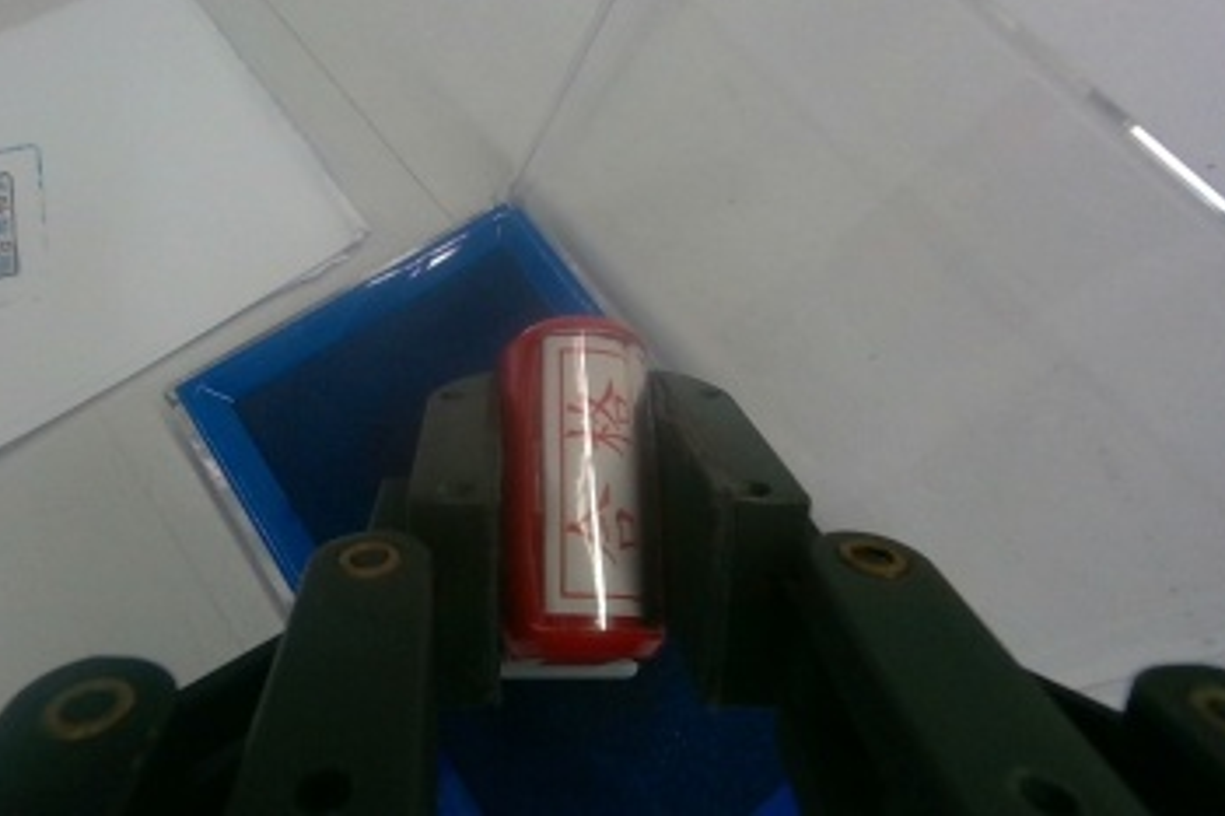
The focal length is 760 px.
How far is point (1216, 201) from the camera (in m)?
0.205
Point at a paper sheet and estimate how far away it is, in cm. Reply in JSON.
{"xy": [194, 211], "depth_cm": 18.2}
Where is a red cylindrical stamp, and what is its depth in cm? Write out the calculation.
Pixel: (572, 372)
Edge pixels: (579, 319), (584, 663)
Size in the image = sqrt((584 - 579)^2 + (663 - 319)^2) = 344 px
Physical size: about 4.2 cm
Distance = focal length * physical size / size in the image = 760 * 4.2 / 344 = 9.3 cm
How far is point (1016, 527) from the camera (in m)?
0.168
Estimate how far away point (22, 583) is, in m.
0.150
